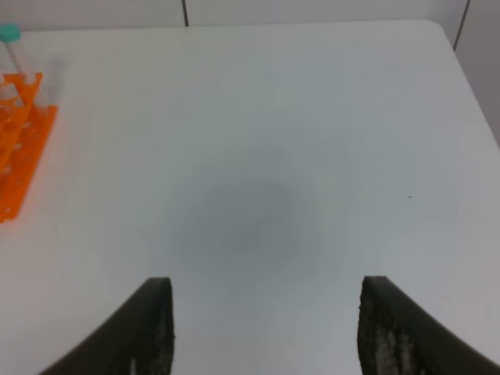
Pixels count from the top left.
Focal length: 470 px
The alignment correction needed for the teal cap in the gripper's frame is 21.9 centimeters to the left and 3.6 centimeters up.
